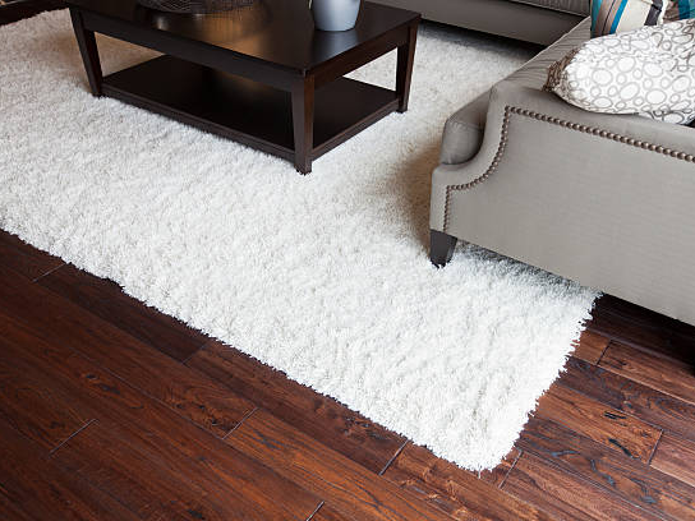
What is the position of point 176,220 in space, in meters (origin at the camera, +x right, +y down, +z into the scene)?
(-0.58, -0.14, 2.22)

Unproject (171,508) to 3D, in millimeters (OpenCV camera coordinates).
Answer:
(-371, 525, 1378)

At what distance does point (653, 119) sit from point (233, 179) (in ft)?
4.84

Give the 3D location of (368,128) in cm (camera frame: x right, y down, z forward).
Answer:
(9, -57, 280)

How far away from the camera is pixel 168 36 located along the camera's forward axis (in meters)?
2.51

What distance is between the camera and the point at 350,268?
2031 millimetres

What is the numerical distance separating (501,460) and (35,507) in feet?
3.35

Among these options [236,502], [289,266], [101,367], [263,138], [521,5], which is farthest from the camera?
[521,5]

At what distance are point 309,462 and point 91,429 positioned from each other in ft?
1.72

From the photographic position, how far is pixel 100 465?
1.46m

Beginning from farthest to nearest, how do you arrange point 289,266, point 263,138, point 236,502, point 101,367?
point 263,138
point 289,266
point 101,367
point 236,502

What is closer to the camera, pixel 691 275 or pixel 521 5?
pixel 691 275

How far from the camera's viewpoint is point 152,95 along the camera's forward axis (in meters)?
2.90

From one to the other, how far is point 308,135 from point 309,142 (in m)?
0.03

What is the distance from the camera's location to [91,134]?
2705 millimetres

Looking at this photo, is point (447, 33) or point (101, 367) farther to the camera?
point (447, 33)

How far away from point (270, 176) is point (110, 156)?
0.65 metres

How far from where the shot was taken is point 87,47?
2848 mm

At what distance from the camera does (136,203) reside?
230 centimetres

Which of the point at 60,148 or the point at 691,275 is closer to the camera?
the point at 691,275

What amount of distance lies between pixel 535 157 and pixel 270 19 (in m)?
1.47

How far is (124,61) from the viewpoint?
3354 millimetres

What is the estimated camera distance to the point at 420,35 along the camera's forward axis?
3720 mm
